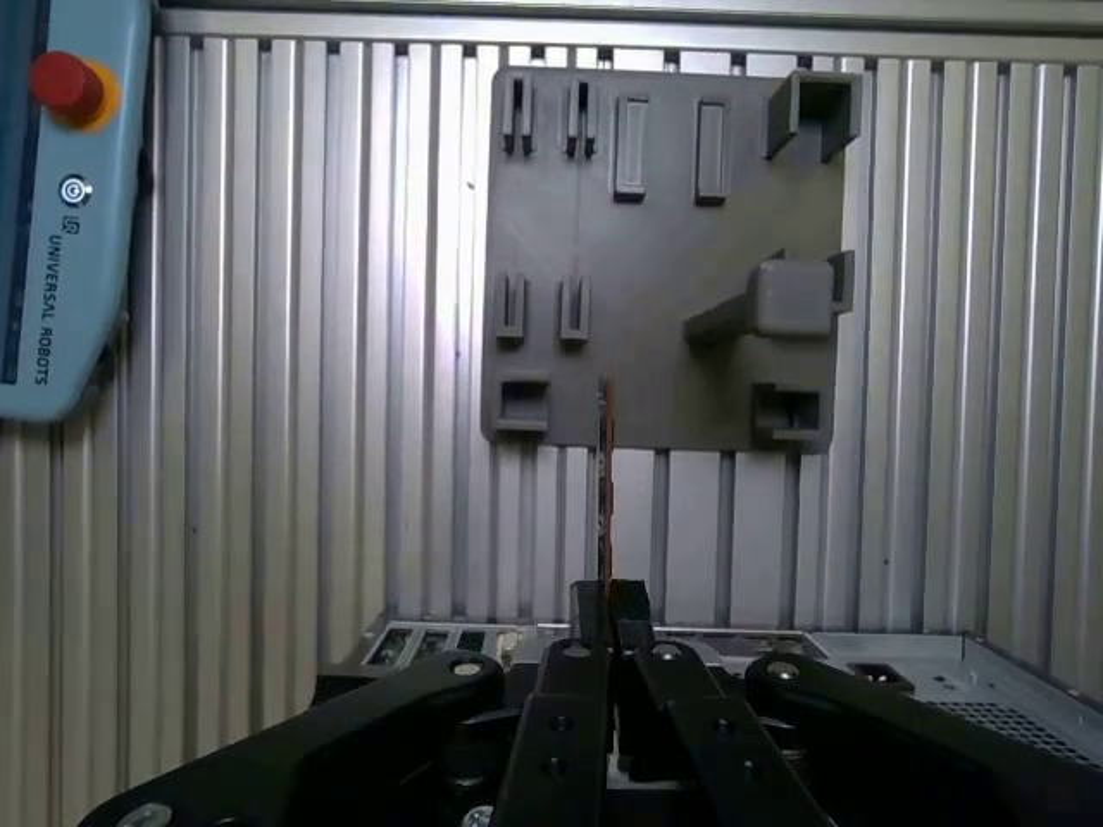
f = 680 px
### How wide must the gripper open to fit around the tray located at (664, 259)? Reply in plain English.
The physical width of the tray located at (664, 259) comes out to 20 cm.

### Camera distance of the teach pendant located at (61, 207)? Reply in plain English.
Along the camera's viewing axis, the teach pendant located at (61, 207) is 35 cm out.

### Camera distance of the tray located at (664, 259)? Reply in plain English.
By my estimate, the tray located at (664, 259) is 39 cm from the camera.

